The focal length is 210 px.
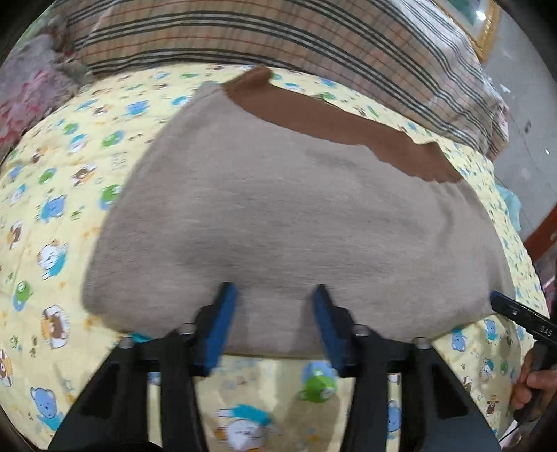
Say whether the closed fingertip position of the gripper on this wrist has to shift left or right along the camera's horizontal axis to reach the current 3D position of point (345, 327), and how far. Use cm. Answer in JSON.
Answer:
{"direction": "right", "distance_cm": 3.0}

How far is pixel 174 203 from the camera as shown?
12.8cm

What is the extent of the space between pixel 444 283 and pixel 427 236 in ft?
0.164

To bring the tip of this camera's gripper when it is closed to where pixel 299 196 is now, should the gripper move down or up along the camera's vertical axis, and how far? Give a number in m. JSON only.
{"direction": "up", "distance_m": 0.060}

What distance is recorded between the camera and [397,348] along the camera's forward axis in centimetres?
6.6

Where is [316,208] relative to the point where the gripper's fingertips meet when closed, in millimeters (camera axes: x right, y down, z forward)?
(30, -51, 20)

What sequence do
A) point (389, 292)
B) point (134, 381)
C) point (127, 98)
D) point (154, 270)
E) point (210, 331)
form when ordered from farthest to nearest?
1. point (127, 98)
2. point (389, 292)
3. point (154, 270)
4. point (210, 331)
5. point (134, 381)

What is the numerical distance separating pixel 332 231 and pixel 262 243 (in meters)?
0.050

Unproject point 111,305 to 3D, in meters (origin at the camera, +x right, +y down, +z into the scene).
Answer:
(-0.096, 0.043, 0.095)

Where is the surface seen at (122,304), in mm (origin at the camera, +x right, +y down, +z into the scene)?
(-88, 41, 97)

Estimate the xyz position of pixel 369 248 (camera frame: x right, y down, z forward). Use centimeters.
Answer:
(6.9, 1.2, 14.7)

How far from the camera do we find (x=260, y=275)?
125mm

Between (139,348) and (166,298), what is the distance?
4.1cm

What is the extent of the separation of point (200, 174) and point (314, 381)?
0.160 metres

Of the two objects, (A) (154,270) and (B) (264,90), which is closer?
(A) (154,270)

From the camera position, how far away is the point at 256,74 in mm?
218

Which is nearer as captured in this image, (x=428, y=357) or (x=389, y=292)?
(x=428, y=357)

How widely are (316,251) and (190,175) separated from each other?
10.1 cm

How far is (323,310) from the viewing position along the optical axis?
10.1 cm

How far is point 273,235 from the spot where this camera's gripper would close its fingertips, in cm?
3.3

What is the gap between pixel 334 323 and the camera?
0.085m

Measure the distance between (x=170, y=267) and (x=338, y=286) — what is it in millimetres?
103

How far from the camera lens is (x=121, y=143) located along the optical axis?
18.2 centimetres

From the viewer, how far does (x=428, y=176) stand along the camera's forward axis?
266 millimetres

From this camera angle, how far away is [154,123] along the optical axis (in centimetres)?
20.2

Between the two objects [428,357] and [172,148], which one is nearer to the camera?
[428,357]

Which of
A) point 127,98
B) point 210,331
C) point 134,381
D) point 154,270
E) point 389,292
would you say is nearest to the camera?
point 134,381
